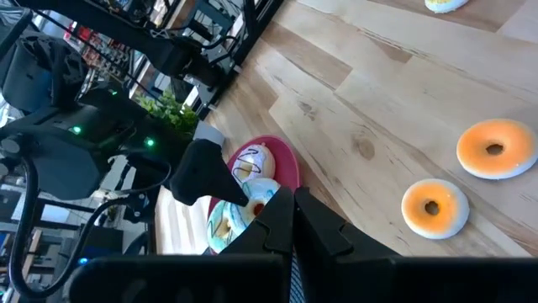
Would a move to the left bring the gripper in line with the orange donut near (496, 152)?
no
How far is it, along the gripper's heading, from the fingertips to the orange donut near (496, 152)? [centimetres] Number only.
10.3
